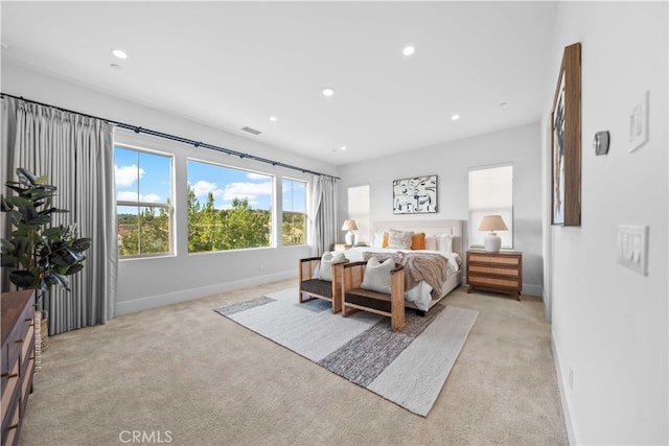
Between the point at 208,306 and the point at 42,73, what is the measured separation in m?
3.15

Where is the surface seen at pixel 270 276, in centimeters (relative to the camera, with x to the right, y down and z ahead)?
(-125, 104, 499)

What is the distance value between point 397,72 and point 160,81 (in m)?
2.59

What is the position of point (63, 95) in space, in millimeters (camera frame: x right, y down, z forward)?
(-2983, -1403, 2824)

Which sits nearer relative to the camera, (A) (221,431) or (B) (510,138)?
(A) (221,431)

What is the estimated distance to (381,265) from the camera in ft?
9.66

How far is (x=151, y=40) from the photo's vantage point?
86.7 inches

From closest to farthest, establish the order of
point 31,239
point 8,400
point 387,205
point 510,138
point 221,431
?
point 8,400, point 221,431, point 31,239, point 510,138, point 387,205

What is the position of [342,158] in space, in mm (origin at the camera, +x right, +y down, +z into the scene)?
(182, -1504, 5961)

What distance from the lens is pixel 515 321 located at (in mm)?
2898

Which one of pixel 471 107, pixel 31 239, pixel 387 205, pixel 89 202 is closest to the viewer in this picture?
pixel 31 239

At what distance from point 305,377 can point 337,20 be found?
274 cm

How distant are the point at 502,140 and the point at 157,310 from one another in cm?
582

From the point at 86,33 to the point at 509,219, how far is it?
5.65 meters

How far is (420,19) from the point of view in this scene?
78.0 inches

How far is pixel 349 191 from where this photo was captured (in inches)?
256

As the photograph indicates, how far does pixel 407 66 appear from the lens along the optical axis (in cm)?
254

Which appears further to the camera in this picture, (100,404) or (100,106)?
(100,106)

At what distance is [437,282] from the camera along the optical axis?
3.14 meters

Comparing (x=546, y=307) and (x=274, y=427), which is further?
(x=546, y=307)

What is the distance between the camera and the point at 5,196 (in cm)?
244

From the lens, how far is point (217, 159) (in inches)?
167

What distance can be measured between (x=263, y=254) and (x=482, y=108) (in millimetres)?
4251
